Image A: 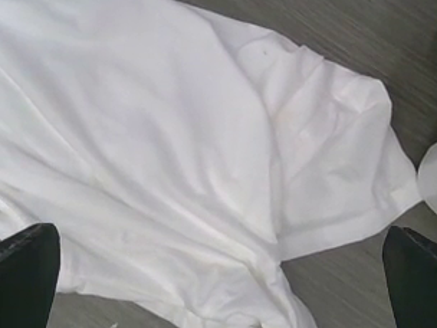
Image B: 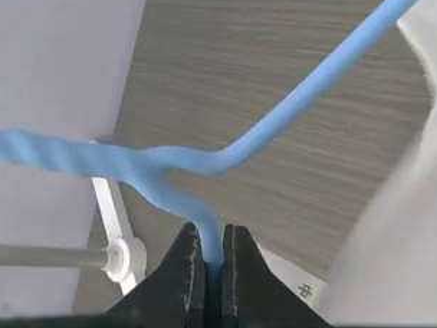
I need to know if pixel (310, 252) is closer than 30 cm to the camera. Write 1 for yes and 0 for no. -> 0
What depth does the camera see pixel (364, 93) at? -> Pixel (364, 93) sits about 50.6 cm away.
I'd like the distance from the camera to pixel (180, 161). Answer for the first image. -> About 45.0 cm from the camera.
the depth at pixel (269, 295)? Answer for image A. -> The camera is 42.3 cm from pixel (269, 295).
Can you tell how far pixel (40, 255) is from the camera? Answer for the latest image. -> Roughly 63.9 cm.
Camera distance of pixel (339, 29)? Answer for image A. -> Somewhere near 50.5 cm.
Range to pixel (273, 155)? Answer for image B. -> Roughly 57.6 cm.
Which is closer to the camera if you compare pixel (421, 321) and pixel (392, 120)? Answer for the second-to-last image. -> That's pixel (421, 321).
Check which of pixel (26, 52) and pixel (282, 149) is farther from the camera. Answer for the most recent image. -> It would be pixel (26, 52).
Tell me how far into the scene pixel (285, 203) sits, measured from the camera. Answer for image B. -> 55.7 cm, roughly.
